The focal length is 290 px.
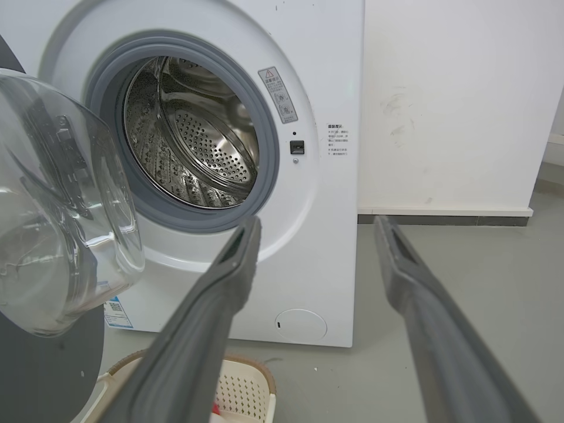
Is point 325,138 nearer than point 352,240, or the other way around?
point 325,138

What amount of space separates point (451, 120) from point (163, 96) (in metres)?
0.887

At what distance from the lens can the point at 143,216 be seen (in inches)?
23.39

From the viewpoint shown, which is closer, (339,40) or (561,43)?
(339,40)

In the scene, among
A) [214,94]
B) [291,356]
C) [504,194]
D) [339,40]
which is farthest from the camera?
[504,194]

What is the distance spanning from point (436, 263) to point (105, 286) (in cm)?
89.5

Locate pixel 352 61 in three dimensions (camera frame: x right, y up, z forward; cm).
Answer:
(9.2, 19.8, 37.2)

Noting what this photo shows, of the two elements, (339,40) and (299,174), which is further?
(299,174)

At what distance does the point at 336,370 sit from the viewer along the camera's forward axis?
0.630 m

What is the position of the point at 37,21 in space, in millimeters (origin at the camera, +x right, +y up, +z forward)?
(-362, 282, 441)

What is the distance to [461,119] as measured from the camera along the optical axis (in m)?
0.890

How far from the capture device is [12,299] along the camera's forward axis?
23.5cm

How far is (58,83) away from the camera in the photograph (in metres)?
0.499

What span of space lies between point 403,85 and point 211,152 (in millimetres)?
638

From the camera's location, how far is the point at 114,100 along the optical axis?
1.746 feet

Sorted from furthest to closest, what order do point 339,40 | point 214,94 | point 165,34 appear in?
point 214,94 → point 165,34 → point 339,40

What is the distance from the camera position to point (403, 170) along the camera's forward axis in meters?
1.007

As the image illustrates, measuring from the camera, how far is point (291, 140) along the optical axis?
45.8 centimetres

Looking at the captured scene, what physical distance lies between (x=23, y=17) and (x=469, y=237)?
4.141ft

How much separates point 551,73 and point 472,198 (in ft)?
1.494

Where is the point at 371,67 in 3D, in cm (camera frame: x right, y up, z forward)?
(27.6, 45.4, 87.7)

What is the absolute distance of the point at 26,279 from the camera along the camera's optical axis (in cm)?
24.7

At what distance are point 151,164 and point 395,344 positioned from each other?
0.728 meters
